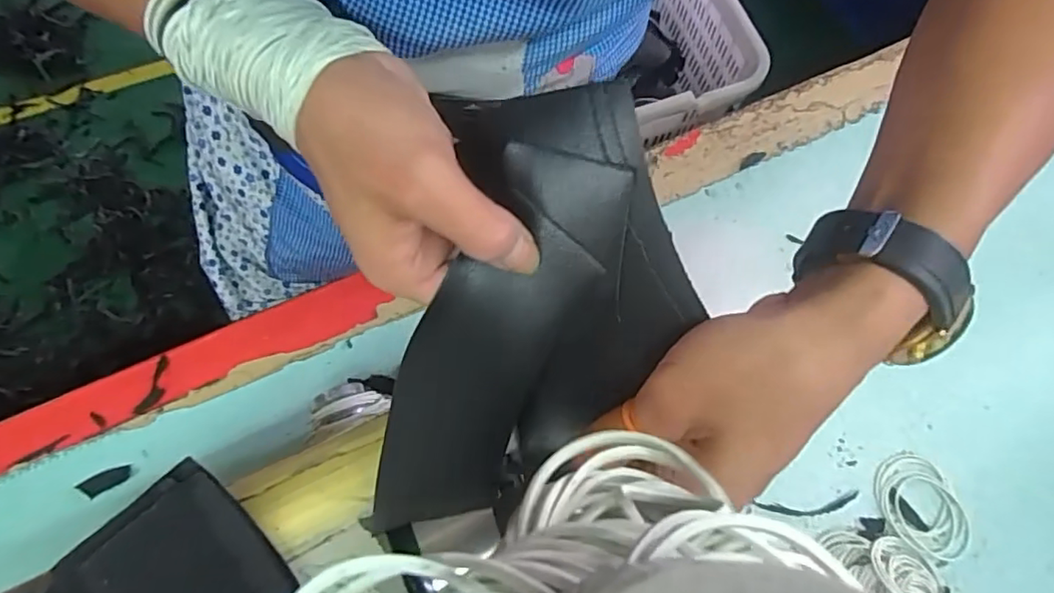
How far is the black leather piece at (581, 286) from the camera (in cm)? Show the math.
Edge pixels: (567, 90), (502, 526)
Physical size ≈ 18.4 cm
Apparent size = sqrt((567 - 502)^2 + (526 - 90)^2) = 441 px
Focal length ≈ 580 px
Depth = focal length * physical size / apparent size = 580 * 18.4 / 441 = 24.2 cm
